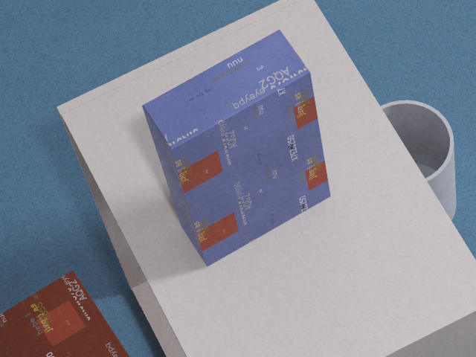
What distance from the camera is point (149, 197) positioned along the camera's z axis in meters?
1.26

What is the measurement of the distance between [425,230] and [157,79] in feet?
0.70

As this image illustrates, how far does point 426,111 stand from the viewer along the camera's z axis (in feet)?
4.88

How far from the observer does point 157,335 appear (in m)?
1.53

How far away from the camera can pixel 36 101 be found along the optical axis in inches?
64.91

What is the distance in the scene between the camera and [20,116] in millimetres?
1644

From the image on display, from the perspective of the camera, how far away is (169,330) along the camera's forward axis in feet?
5.01

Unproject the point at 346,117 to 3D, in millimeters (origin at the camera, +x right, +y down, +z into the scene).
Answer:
(72, -40, 1270)

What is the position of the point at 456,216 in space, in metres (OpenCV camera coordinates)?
(0.176, 0.030, 1.552)

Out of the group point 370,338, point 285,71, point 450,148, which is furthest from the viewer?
point 450,148

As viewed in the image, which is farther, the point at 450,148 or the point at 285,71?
the point at 450,148

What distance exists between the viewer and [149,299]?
60.70 inches

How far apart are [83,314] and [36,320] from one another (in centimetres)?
3.7

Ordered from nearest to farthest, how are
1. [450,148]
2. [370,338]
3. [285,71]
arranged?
[285,71], [370,338], [450,148]

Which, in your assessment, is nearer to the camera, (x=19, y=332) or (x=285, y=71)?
(x=285, y=71)

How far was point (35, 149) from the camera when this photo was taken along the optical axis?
162.7 centimetres

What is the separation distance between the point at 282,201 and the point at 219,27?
472 mm

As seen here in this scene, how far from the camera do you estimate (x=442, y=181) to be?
147.3 cm

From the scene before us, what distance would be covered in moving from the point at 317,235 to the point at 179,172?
0.15 meters

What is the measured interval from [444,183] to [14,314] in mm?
346

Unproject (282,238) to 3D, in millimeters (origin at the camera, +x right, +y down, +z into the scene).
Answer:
(28, 38, 1235)

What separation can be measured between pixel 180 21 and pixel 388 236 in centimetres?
49.8

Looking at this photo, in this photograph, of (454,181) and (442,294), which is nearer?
(442,294)
